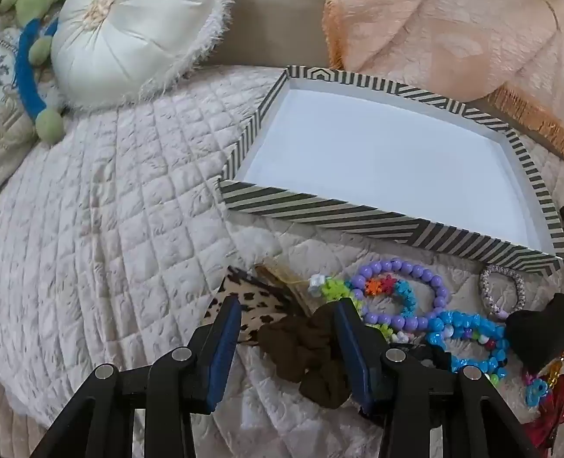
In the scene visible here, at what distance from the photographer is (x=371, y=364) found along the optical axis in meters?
0.071

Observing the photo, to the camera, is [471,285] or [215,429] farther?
[471,285]

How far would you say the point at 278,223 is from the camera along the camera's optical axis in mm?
209

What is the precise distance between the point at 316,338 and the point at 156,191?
0.663 ft

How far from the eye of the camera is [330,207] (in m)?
0.177

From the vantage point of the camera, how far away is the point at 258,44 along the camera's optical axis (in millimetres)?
414

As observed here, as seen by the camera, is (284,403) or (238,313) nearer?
(238,313)

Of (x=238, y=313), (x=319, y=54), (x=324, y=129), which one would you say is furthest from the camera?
(x=319, y=54)

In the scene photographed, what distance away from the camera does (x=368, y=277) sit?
6.79 inches

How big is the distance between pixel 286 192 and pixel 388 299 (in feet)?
0.334

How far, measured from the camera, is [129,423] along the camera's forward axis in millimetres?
55

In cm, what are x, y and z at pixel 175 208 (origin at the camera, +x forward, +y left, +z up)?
(22.4, 9.3, 1.8)

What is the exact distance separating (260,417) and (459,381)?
4.56 inches

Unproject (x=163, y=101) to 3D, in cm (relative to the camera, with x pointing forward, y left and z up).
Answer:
(34.2, 17.7, 19.3)

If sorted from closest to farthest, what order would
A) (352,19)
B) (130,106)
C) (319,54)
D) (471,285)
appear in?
(471,285) → (352,19) → (130,106) → (319,54)

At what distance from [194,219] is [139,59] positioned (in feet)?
0.927

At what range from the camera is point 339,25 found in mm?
307

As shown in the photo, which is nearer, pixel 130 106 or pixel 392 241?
pixel 392 241

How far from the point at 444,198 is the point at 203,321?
0.231 m

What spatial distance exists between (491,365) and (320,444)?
0.418ft

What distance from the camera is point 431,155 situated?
25.5 cm

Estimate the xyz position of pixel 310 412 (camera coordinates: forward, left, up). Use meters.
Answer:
(0.130, -0.017, -0.107)

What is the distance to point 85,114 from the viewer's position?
0.354 meters
